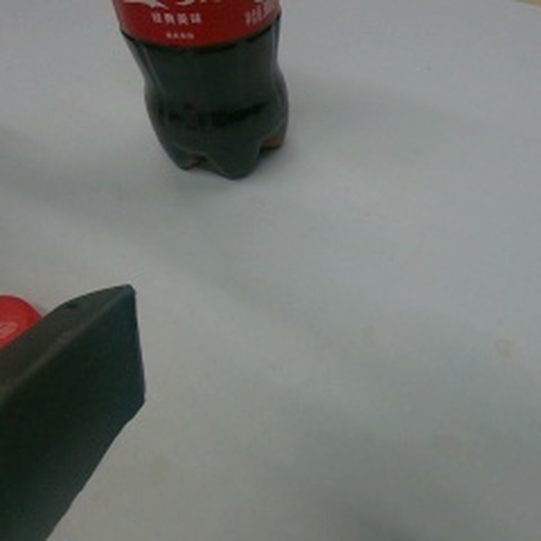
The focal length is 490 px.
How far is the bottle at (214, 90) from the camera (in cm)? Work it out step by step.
True size ≈ 5.7 cm
Edges: (145, 90), (285, 90)
Size in the image = 285 - 145 = 140 px
Depth = focal length * true size / size in the image = 490 * 5.7 / 140 = 19.9 cm
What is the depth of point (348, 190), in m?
0.222
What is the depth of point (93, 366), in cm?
7.2
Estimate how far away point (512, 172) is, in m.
0.228
